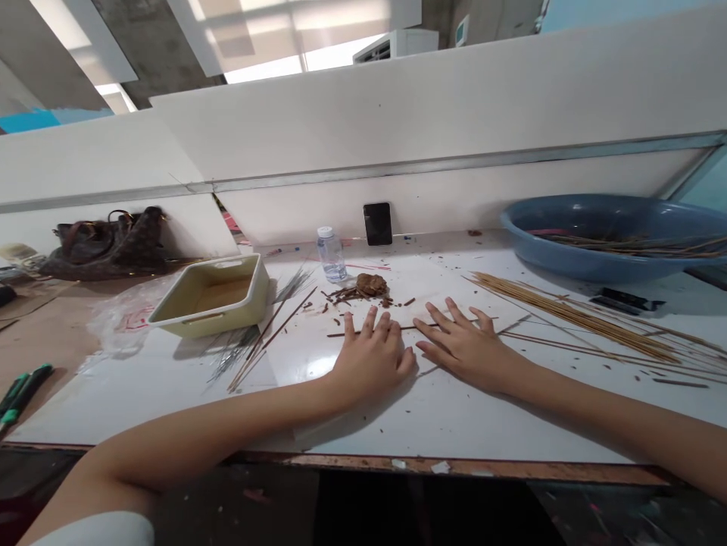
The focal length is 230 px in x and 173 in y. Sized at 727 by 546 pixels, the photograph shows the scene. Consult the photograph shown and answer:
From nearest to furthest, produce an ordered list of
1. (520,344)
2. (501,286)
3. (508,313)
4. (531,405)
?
(531,405) → (520,344) → (508,313) → (501,286)

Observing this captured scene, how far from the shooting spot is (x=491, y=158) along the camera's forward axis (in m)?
0.57

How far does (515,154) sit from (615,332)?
52.5 cm

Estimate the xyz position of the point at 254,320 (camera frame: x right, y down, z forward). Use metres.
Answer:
(-0.229, 0.131, 0.478)

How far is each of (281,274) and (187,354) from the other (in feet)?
1.06

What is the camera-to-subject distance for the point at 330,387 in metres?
0.30

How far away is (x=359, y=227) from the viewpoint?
0.79 m

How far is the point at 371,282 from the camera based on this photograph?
1.699 feet

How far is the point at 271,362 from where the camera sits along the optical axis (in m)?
0.40

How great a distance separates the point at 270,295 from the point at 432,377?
42.1 centimetres

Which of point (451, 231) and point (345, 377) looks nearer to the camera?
point (345, 377)

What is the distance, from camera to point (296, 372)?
376 mm

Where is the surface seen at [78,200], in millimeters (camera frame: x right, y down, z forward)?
(-879, -296, 671)

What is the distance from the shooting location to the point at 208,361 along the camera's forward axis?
418 millimetres

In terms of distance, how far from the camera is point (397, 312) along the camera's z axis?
477 millimetres

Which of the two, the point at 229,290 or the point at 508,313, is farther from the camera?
the point at 229,290

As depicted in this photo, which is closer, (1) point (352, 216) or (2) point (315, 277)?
(2) point (315, 277)

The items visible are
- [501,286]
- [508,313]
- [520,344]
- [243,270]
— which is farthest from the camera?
[243,270]

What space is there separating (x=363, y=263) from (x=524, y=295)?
0.38 meters

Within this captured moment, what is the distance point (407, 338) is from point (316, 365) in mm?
169

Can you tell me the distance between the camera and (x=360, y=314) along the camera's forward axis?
48.0 cm

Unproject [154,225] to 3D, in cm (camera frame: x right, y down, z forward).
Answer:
(-65.4, -19.6, 69.5)

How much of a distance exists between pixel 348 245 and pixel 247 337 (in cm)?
46.8
